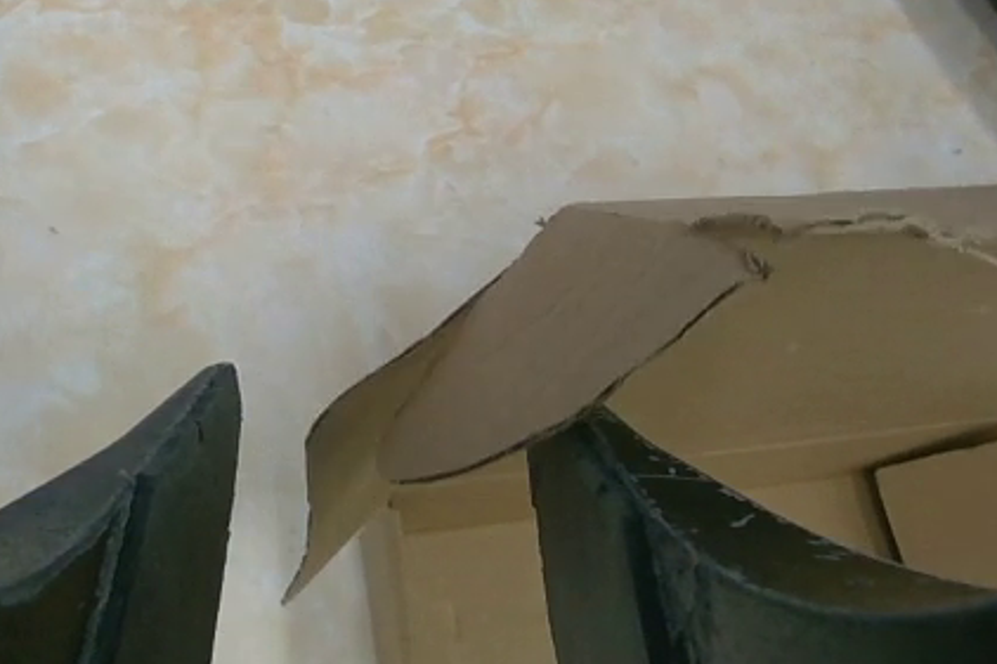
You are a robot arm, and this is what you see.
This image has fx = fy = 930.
Exercise: find the lateral displacement from the fingertips to the box at x=844, y=355. In centimetres, please. No need to be exact.
=> Right: 12cm.
tcp to the box at x=844, y=355 along the approach axis, how far
In centimetres, please. No need to be exact.
=> 6cm.
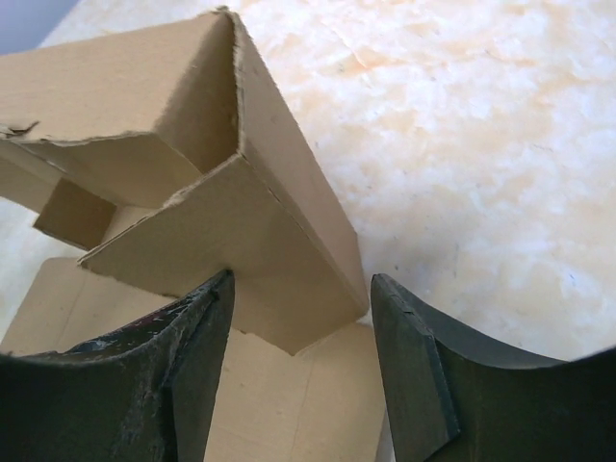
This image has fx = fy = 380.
Exercise: find the lateral displacement from the fingertips to the box at x=206, y=134. In centimetres, please. No need to be exact.
=> Left: 3cm.
tcp to the box at x=206, y=134 along the approach axis, how far
In centimetres, please. No need to be exact.
=> 3cm.
